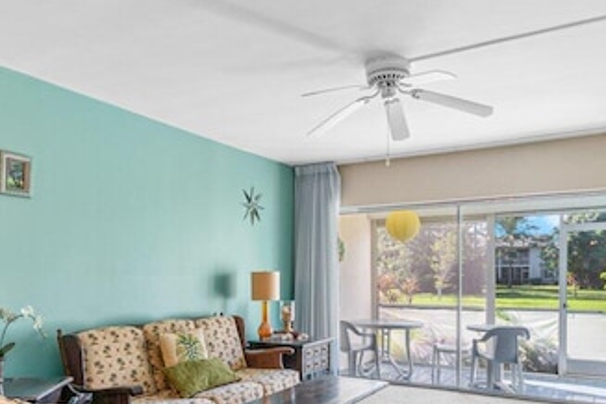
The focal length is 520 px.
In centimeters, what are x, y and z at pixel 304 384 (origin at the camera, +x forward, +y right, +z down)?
(381, 1, 139)

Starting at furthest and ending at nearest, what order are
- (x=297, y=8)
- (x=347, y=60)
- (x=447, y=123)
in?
(x=447, y=123) > (x=347, y=60) > (x=297, y=8)

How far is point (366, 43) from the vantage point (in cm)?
308

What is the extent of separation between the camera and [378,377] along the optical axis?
6071 millimetres

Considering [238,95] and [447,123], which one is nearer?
[238,95]

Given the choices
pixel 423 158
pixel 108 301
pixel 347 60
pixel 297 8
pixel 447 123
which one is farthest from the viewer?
pixel 423 158

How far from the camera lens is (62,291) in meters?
3.60

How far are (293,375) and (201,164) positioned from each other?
2148 millimetres

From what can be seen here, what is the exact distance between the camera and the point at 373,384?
3.76 metres

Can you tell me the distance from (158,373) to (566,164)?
4.23 meters

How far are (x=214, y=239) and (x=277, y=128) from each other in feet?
4.03

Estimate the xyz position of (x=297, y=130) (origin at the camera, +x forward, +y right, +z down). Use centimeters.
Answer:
(491, -6, -62)

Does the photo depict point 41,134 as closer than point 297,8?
No

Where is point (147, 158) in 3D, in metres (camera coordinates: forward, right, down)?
(4.44, -1.30, -0.34)

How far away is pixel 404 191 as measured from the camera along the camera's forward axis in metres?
5.98

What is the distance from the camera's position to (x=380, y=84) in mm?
3297

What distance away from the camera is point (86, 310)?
3.76 m

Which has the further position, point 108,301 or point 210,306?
point 210,306

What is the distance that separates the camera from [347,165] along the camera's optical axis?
251 inches

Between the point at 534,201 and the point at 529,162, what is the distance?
50cm

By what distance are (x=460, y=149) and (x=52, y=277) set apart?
13.5ft

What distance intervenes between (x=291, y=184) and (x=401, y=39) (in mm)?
3561

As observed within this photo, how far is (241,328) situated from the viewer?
16.0 feet
